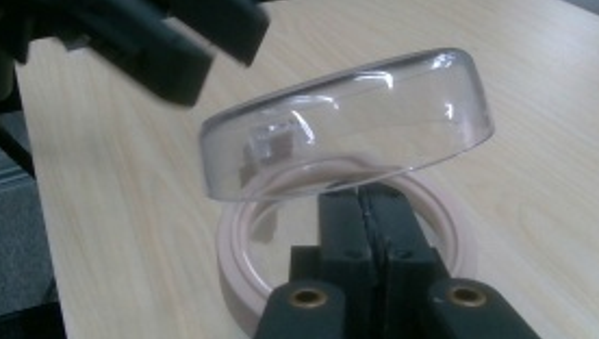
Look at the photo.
[INFO] range to the point at (239, 83): 38.4 cm
[INFO] farther from camera (the point at (135, 244) vs the point at (487, 74)): The point at (487, 74)
[INFO] depth at the point at (24, 105): 35.3 cm
[INFO] the point at (567, 96) camera depth: 38.1 cm
[INFO] lens-to-point at (68, 214) distance: 27.0 cm
